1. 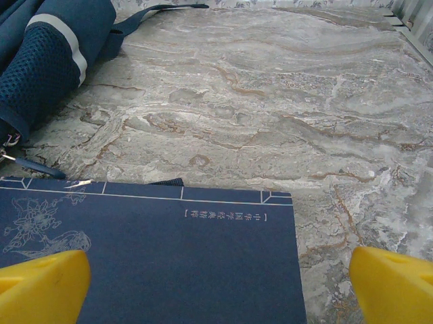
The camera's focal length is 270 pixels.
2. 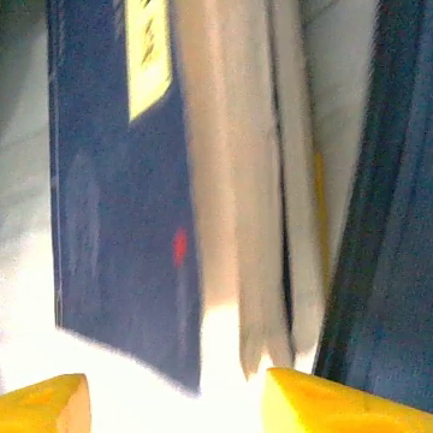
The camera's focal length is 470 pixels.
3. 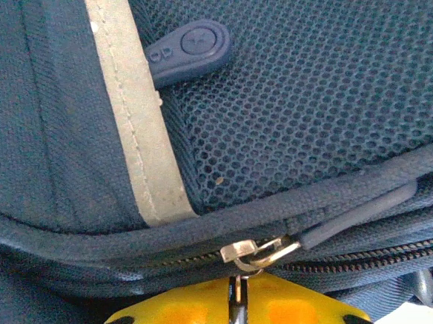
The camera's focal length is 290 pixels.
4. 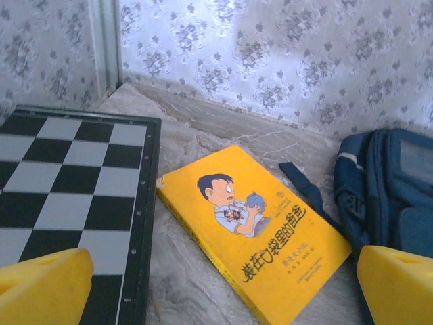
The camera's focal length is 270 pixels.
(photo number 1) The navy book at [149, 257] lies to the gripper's left.
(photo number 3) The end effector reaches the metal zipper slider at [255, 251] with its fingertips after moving 4 millimetres to the right, 26 millimetres up and 14 millimetres back.
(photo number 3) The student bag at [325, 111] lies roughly 60 millimetres from the fingertips.
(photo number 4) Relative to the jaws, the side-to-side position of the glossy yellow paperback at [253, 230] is 35 millimetres to the right.
